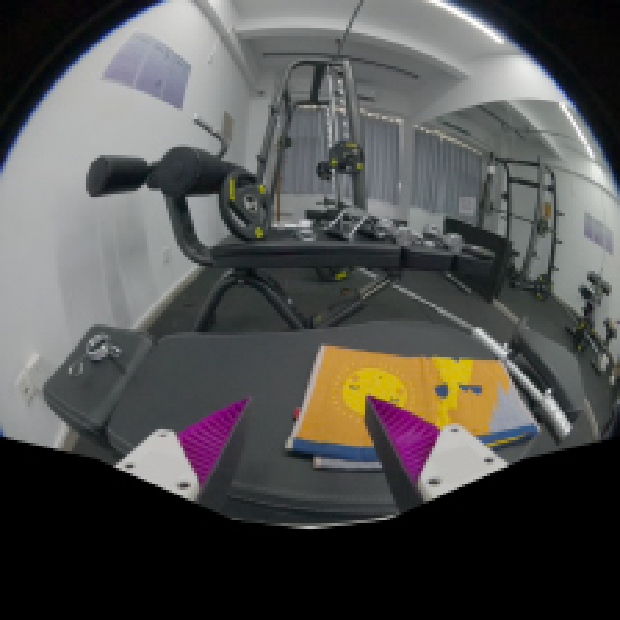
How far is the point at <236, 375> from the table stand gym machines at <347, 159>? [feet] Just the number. 6.6
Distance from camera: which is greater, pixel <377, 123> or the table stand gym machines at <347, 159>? pixel <377, 123>
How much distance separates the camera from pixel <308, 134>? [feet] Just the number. 11.6
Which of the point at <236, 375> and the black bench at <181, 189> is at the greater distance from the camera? black bench
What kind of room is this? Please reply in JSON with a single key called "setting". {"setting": "gym"}
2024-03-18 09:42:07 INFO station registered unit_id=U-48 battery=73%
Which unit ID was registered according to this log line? U-48
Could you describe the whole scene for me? A gripper with two purple-lined fingers reaches over a black padded bench with an orange and yellow towel on it. Behind it is another padded bench with metal clips and a weight plate, along with racks and other exercise equipment. The room has white walls, grey curtains at the back and a large mirror on the right.
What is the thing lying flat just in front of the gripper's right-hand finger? A colourful folded towel
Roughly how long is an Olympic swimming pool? 50 metres
